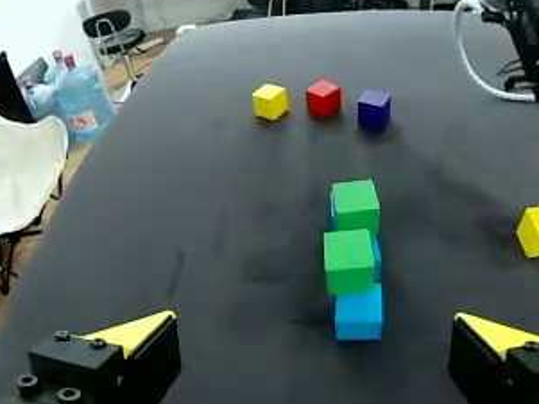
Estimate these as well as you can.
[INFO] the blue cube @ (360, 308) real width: 3.0 centimeters
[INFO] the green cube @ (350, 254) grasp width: 3.0 centimeters
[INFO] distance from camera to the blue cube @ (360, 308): 23.3 centimeters
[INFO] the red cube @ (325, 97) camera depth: 43.1 centimeters
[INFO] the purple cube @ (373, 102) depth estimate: 41.0 centimeters
